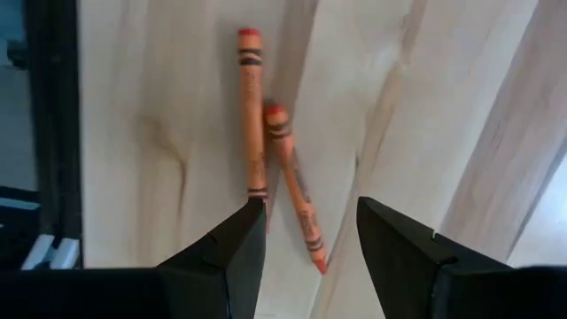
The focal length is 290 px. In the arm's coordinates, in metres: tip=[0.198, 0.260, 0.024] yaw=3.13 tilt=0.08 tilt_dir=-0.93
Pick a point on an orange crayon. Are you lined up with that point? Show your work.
Orange crayon: pixel (280, 134)
Where the gripper would land: (313, 178)
Offset right in the image: about -0.016 m
Offset up in the image: about 0.024 m
Image right, in the arm's axes = (cos(yaw), sin(yaw)) = (cos(3.13), sin(3.13)) = (-1.000, 0.012)
Image up, in the arm's axes = (-sin(yaw), cos(yaw)) = (-0.012, -1.000)
Move = offset right * image right + offset up * image up = -0.016 * (-1.000, 0.012) + 0.024 * (-0.012, -1.000) = (0.016, -0.024) m
New position = tip + move = (0.198, 0.260) + (0.016, -0.024) = (0.214, 0.236) m
Distance to move = sqrt(0.016^2 + (-0.024)^2) = 0.029 m
Lined up (within 0.02 m)? 0.029 >= 0.02, so no
